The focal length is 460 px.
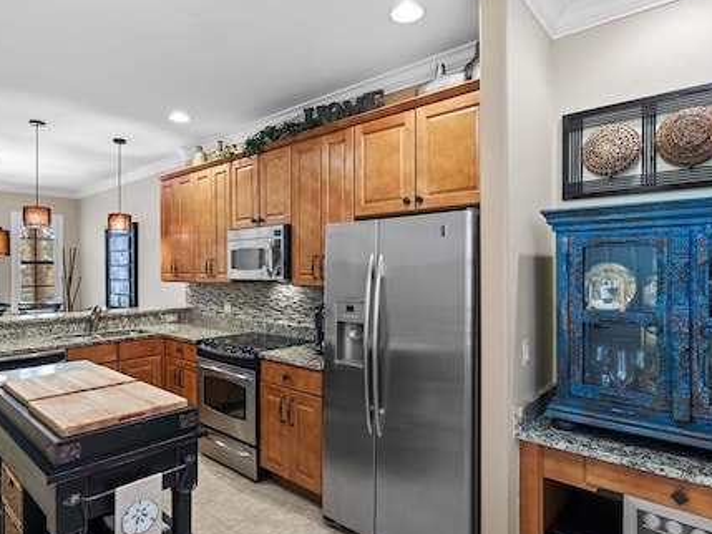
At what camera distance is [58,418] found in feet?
5.24

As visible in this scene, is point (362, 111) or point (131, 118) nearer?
point (362, 111)

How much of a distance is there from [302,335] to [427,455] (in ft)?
6.22

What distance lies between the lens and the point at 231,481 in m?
3.25

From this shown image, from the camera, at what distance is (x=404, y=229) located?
7.77 ft

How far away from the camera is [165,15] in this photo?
101 inches

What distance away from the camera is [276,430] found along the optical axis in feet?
10.1

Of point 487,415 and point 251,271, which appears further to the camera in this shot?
point 251,271

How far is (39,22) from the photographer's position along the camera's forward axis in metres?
2.60

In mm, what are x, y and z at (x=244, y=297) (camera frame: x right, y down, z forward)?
(-1110, 315, 4485)

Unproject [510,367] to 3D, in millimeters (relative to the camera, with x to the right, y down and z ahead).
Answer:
(685, 455, 2059)

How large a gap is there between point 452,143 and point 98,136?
3.89 m

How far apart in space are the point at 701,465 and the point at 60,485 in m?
2.35

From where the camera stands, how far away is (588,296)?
7.01 feet

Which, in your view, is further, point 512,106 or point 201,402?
point 201,402

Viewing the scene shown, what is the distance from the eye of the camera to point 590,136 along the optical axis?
253cm

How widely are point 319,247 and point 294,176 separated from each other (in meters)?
0.60

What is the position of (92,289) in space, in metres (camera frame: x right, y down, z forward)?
(-4.29, 0.38, 7.22)

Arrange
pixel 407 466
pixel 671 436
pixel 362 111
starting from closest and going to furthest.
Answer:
pixel 671 436 < pixel 407 466 < pixel 362 111

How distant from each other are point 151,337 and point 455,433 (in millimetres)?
3116

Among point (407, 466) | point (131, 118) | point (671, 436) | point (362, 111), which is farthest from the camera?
point (131, 118)

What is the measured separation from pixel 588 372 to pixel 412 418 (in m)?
0.84

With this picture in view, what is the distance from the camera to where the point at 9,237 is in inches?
268
